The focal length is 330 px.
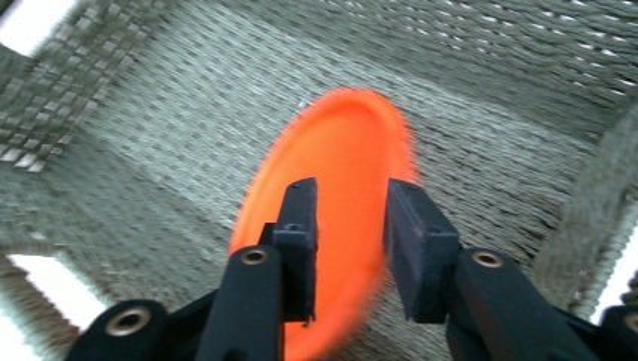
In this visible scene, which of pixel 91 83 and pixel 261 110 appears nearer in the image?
pixel 261 110

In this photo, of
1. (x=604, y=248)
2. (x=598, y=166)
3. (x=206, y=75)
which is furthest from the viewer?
(x=206, y=75)

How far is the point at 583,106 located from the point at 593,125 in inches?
0.57

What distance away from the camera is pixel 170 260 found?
0.245 m

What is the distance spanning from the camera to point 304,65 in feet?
0.876

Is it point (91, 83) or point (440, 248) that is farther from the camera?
point (91, 83)

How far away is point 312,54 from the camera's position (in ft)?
0.879

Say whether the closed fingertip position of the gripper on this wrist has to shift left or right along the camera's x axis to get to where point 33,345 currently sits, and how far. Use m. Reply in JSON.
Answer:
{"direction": "left", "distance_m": 0.111}

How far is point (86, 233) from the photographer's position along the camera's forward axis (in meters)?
0.236

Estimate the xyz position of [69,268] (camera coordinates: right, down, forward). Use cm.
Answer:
(-13.7, 4.9, 17.9)

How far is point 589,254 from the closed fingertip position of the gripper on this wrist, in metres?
0.112

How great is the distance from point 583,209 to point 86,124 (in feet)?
1.266

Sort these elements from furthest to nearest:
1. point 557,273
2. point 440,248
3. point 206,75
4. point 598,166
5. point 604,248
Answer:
point 206,75, point 598,166, point 557,273, point 604,248, point 440,248

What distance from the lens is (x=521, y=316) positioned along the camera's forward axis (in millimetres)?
53

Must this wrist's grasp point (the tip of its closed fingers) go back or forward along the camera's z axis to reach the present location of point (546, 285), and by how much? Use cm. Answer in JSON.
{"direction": "forward", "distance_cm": 4.7}

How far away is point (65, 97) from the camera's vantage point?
0.923 feet

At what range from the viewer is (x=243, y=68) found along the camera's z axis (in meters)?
0.284

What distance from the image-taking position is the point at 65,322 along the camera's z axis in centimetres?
13.1

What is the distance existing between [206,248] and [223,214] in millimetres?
28

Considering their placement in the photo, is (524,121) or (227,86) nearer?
(524,121)

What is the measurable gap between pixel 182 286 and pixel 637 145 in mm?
276

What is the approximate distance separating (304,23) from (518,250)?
0.773 ft

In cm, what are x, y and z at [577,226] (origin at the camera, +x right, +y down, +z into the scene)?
(13.1, 2.3, 16.4)

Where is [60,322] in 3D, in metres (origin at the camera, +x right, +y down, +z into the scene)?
(-0.103, 0.057, 0.129)

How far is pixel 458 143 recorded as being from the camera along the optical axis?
21.9 centimetres

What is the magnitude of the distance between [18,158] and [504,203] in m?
0.377

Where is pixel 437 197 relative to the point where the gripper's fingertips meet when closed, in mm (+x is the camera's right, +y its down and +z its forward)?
(68, 5, 100)
